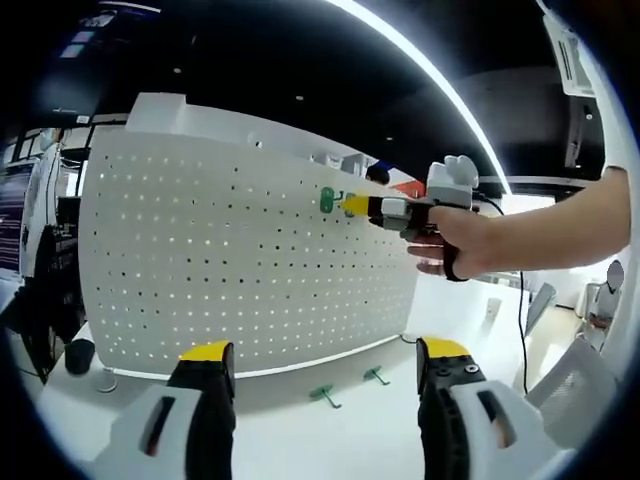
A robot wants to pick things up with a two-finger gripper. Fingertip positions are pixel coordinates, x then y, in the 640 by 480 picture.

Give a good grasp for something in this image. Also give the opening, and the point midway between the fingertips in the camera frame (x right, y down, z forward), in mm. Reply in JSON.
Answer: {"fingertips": [[364, 367], [385, 383]], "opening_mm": 65, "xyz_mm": [100, 252, 342]}

